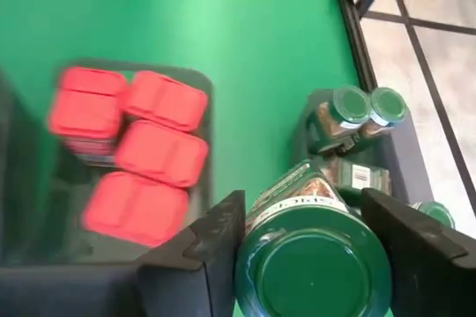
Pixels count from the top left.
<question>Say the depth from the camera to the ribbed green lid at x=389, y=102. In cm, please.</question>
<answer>31.8 cm.</answer>
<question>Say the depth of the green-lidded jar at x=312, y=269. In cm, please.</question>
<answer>7.8 cm.</answer>
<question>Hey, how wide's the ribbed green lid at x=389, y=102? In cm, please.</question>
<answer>4.6 cm.</answer>
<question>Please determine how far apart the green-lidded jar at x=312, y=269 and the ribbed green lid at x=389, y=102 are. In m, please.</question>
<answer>0.283 m.</answer>
